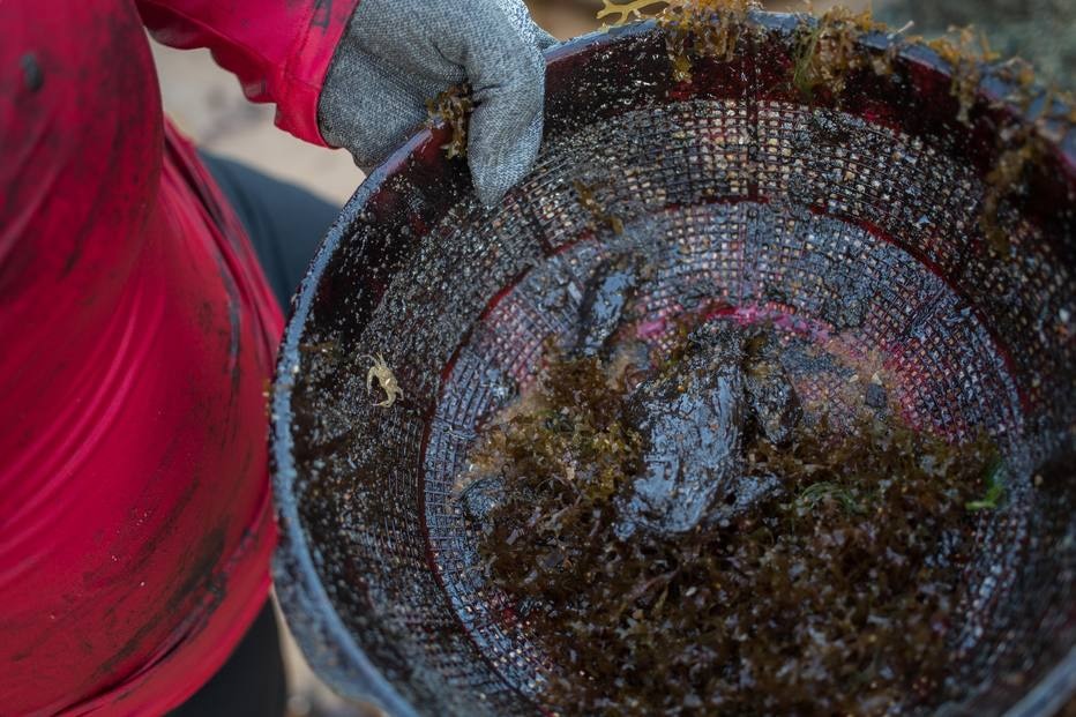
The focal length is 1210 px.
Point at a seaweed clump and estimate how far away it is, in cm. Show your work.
Pixel: (737, 579)
Opposite edges: (469, 514), (958, 592)
Size in the image = √((958 − 469)² + (592 − 514)²) = 495 px
True size ≈ 21.0 cm
Distance = focal length × true size ÷ size in the image = 1210 × 21.0 ÷ 495 = 51.3 cm
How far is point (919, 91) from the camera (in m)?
0.51
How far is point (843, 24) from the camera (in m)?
0.50
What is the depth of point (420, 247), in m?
0.55
